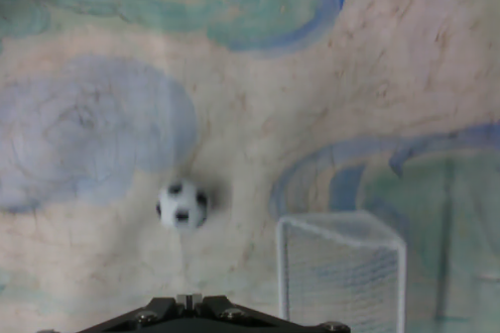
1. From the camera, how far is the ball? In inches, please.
The camera is 12.1 in from the ball.
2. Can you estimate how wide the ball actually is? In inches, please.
Roughly 1.4 in.
